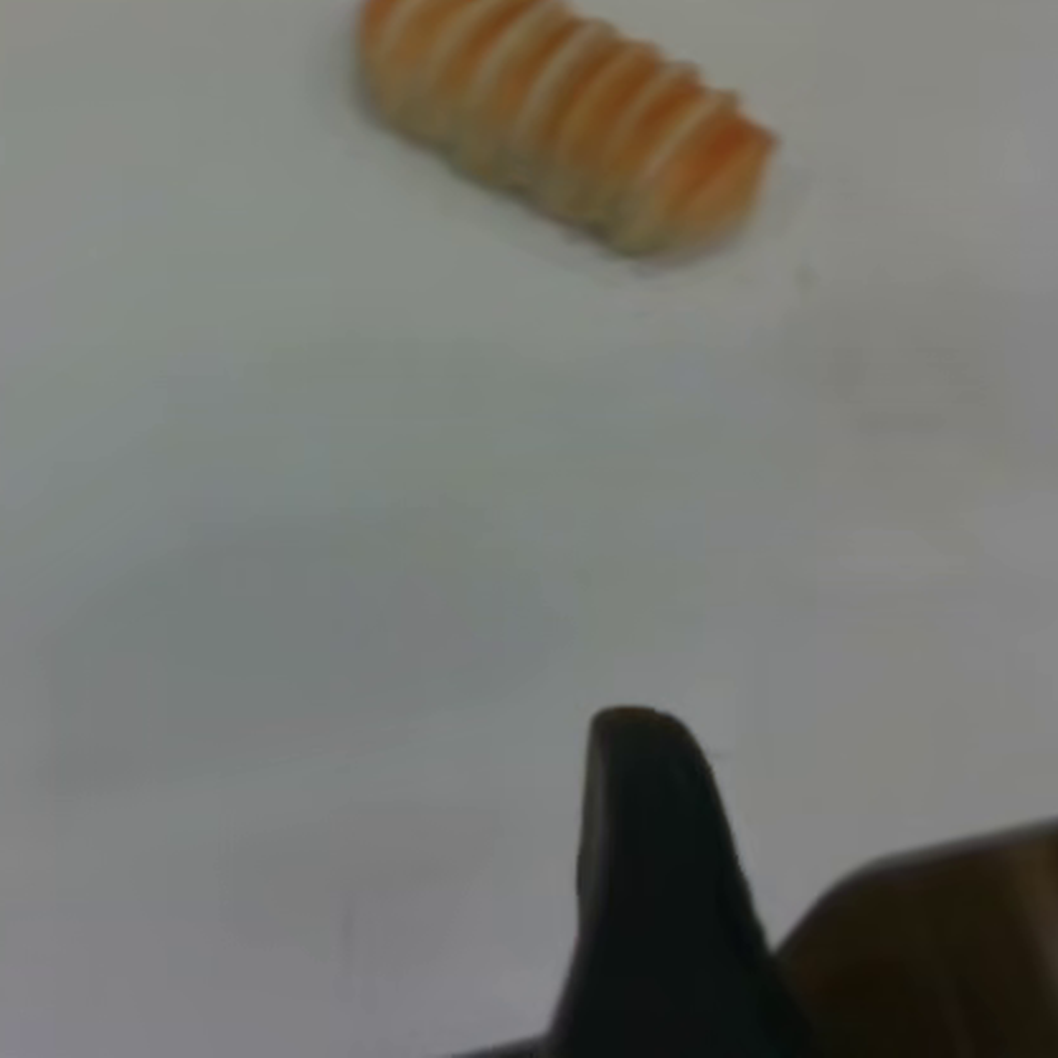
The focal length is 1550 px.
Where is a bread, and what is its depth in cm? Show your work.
Position in the image: (564, 102)
Opposite edges: (360, 11), (753, 207)
Apparent size = sqrt((753 - 360)**2 + (207 - 11)**2) = 439 px
Actual size ~ 14.3 cm
Distance = focal length * actual size / apparent size = 1550 * 14.3 / 439 = 50.5 cm
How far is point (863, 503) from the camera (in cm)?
46.1
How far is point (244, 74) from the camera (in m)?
0.542
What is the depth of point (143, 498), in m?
0.469
